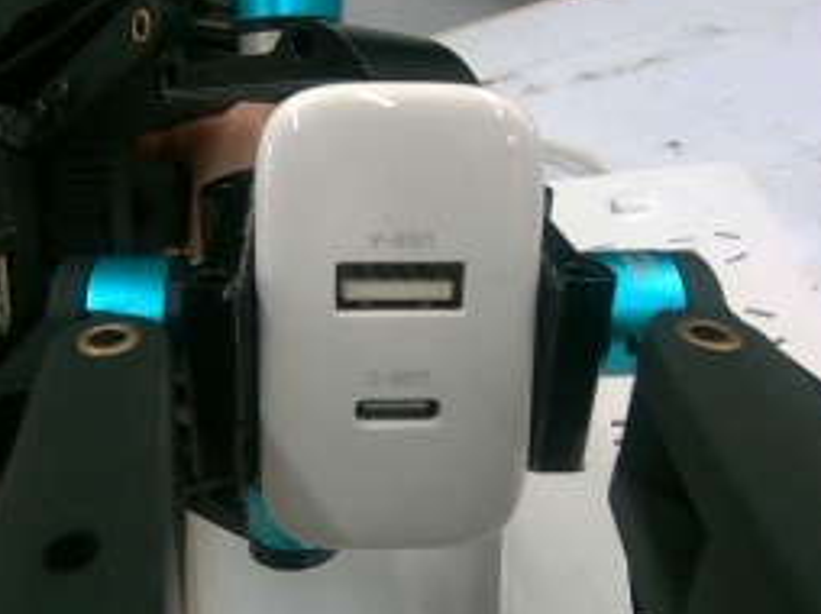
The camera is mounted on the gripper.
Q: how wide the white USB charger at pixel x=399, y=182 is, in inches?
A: I'd say 1.3 inches.
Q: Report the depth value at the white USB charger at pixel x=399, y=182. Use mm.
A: I'd estimate 83 millimeters.
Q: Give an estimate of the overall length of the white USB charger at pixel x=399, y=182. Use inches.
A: Around 2.3 inches long.
